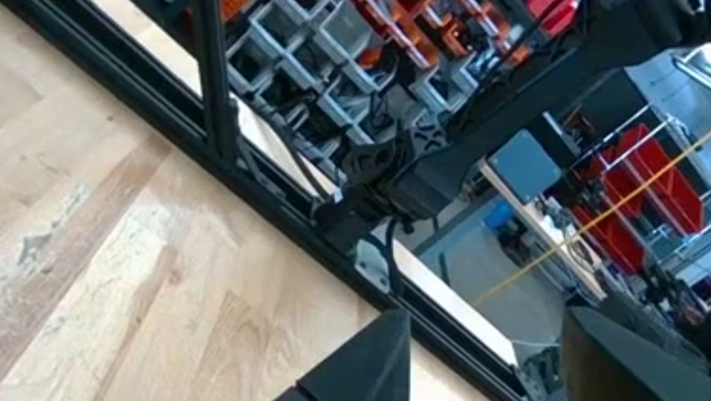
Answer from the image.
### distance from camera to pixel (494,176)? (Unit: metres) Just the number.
2.20

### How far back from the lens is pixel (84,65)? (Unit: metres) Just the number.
0.54

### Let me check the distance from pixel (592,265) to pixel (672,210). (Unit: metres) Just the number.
1.69

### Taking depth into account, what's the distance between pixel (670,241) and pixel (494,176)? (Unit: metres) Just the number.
2.40

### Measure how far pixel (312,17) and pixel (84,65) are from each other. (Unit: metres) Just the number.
1.62

